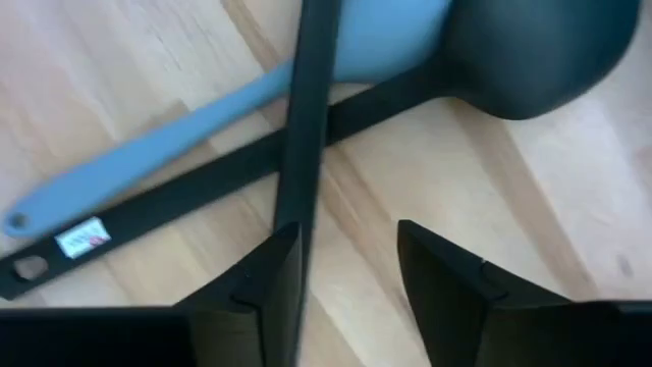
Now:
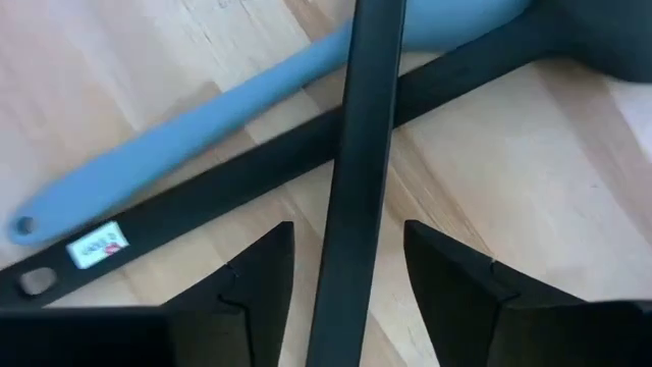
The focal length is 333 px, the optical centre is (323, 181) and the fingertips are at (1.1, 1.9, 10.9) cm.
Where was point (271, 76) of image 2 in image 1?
[231, 100]
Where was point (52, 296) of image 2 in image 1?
[42, 280]
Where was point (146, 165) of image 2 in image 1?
[125, 171]
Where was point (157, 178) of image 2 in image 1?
[136, 181]
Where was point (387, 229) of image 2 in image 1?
[325, 226]
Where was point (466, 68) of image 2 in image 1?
[383, 102]
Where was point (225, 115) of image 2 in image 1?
[194, 130]
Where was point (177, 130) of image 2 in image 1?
[152, 143]
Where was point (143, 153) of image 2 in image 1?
[122, 161]
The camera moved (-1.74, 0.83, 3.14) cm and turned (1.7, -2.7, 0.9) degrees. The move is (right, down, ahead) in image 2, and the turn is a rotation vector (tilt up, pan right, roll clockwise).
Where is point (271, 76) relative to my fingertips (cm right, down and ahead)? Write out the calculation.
Same point in image 1: (231, 100)
Lens distortion: small
Without the rotation = (231, 100) rotated by (-1.7, 2.7, -0.9) degrees = (247, 113)
Parallax in y = 113 - 76 = 37 px
Pixels from centre = 113 - 181 = -68 px
Depth = (focal length * move down - pixels from centre * move ahead) / parallax = (333 * 0.83 - (-68) * 3.14) / 37 = (276.39 - (-213.52)) / 37 = 489.91 / 37 = 13.2 cm
Right of the camera = (x - centre x) * depth / focal length = (271 - 323) * 13.2 / 333 = -2.1 cm
Down from the camera = (y - centre y) * depth / focal length = (76 - 181) * 13.2 / 333 = -4.2 cm
Offset = (right, down, depth) - fingertips = (-2.1, -4.2, 13.2) - (1.1, 1.9, 10.9) = (-3.2, -6.1, 2.3) cm
If I closed now, would that point be between the fingertips? no
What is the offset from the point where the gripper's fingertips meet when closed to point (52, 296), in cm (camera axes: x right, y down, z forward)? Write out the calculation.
Same point in image 1: (42, 280)
Lens distortion: small
Without the rotation = (42, 280) rotated by (-1.7, 2.7, -0.9) degrees = (67, 291)
Parallax in x = 67 - 52 = 15 px
Pixels from centre = 67 - 323 = -256 px
Depth = (focal length * move right - pixels from centre * move ahead) / parallax = (333 * (-1.74) - (-256) * 3.14) / 15 = (-579.42 - (-803.84)) / 15 = 224.42 / 15 = 15.0 cm
Right of the camera ~ -12.4 cm
Down from the camera ~ 5.2 cm
Offset = (right, down, depth) - fingertips = (-12.4, 5.2, 15.0) - (1.1, 1.9, 10.9) = (-13.5, 3.3, 4.1) cm
If I closed now, would that point be between the fingertips? no
